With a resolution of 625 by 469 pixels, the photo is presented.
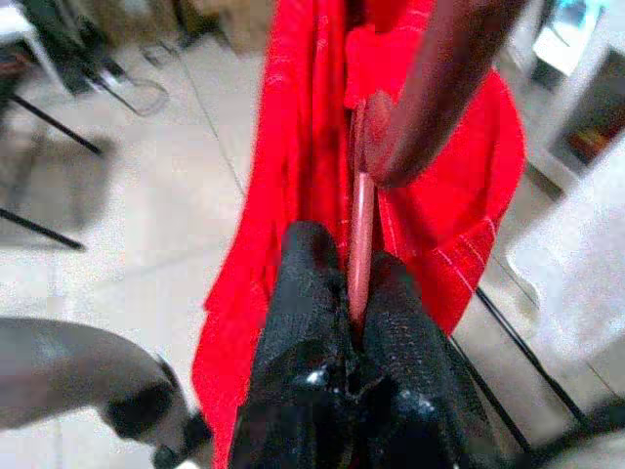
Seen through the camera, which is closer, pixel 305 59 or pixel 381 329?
pixel 381 329

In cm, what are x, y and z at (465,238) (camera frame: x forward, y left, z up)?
(11.7, -4.7, -0.1)

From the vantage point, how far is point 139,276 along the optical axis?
963 mm

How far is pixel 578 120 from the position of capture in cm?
98.2

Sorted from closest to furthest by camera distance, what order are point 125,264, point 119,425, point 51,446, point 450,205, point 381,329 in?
point 381,329 < point 450,205 < point 119,425 < point 51,446 < point 125,264

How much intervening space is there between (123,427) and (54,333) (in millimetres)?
156

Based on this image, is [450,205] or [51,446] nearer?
[450,205]

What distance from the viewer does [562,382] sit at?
2.678 feet

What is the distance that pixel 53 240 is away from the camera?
3.411ft

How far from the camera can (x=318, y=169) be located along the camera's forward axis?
124 millimetres

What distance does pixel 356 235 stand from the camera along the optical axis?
0.238 ft

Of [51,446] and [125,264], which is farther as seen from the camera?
[125,264]

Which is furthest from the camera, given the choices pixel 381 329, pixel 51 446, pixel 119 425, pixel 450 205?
pixel 51 446

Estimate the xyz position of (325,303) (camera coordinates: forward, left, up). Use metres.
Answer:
(0.064, -0.003, -0.011)

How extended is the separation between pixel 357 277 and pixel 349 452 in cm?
2.8

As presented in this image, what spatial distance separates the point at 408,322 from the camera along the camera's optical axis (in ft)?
0.207

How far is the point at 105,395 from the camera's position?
42.8 cm

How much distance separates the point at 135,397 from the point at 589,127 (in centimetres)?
120.9

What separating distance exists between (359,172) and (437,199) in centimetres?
5.4

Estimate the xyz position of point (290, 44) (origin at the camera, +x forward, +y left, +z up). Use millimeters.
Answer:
(134, 7, 66)

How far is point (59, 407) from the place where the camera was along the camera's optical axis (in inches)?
14.76

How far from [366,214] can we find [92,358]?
43.4 centimetres
